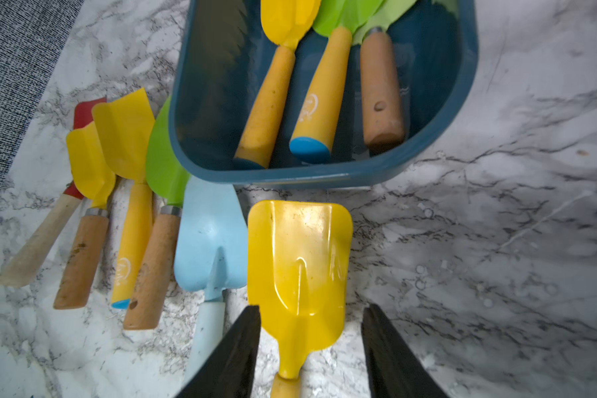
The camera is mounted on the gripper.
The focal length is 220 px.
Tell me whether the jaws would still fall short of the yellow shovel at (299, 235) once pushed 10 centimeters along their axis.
No.
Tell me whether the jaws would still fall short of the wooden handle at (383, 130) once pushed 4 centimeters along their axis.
Yes.
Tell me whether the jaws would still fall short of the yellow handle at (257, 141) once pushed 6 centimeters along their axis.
Yes.
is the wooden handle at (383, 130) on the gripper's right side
Yes.
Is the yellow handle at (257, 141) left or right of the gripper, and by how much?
Approximately 0.039 meters to the left.
